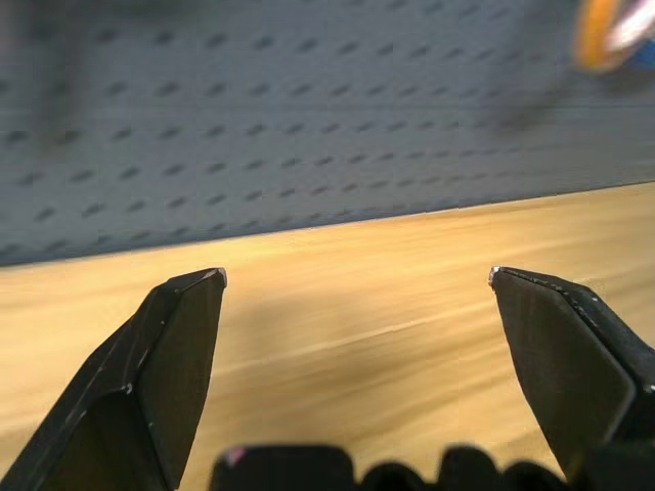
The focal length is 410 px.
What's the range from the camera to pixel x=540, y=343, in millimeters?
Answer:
84 millimeters
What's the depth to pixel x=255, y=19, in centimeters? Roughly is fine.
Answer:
19 centimeters
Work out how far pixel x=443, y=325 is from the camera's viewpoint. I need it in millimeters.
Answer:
251 millimeters
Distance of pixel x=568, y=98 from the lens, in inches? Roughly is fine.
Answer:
12 inches
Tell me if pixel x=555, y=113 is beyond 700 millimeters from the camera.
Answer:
no
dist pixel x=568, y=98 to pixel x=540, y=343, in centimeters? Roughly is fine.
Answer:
30 centimeters
